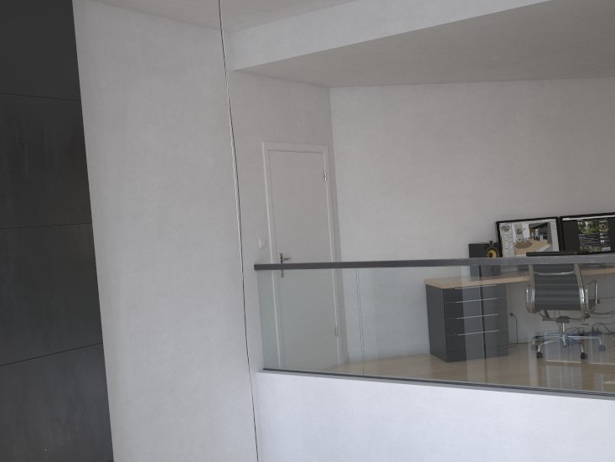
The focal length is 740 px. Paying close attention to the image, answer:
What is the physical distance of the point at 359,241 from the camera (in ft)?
24.1

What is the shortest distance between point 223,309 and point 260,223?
86cm

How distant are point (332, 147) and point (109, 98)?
105 inches

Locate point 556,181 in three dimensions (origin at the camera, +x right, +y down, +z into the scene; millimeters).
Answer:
(2600, -516, 7656)

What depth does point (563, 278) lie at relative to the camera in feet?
15.5

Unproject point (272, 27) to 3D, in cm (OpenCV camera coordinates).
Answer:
(-27, -159, 589)

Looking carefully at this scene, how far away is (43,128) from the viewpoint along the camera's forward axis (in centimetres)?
435

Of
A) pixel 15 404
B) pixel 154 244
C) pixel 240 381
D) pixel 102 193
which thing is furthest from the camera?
pixel 240 381

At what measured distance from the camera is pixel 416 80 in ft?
23.7

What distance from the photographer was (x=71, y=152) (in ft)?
14.7

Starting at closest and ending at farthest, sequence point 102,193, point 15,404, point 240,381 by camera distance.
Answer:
point 15,404 → point 102,193 → point 240,381

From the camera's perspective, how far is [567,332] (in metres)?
4.74

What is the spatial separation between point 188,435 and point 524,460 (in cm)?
244

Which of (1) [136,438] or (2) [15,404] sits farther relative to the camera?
(1) [136,438]

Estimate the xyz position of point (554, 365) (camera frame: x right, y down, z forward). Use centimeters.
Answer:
(163, 89, 481)

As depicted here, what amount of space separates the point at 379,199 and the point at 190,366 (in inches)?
107

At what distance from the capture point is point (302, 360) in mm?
6042

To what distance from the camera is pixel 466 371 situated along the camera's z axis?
5.18 m

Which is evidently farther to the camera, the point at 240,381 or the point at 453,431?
the point at 240,381

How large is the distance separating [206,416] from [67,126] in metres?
2.47

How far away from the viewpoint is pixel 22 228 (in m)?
4.21

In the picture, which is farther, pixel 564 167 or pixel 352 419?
pixel 564 167

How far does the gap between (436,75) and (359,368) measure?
2.93 m
